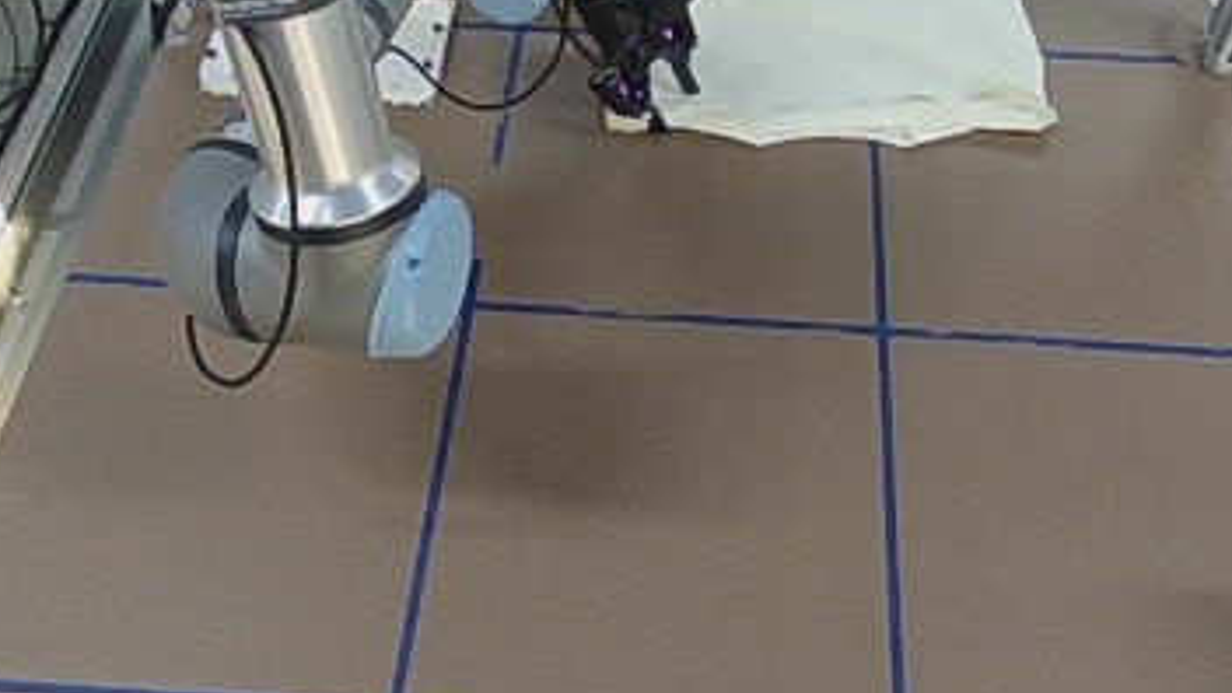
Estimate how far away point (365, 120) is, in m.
0.812
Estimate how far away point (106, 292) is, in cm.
125.8
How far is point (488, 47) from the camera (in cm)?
146.0
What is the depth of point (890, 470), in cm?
114.7
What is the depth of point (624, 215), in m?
1.317
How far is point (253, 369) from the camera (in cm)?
121.1
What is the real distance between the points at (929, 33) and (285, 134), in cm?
89.9
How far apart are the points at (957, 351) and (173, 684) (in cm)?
74.7
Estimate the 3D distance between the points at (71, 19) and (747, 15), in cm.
166.1
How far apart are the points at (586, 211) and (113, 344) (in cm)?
47.3
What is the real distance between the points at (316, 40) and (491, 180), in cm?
58.4
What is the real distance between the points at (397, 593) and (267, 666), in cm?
11.7
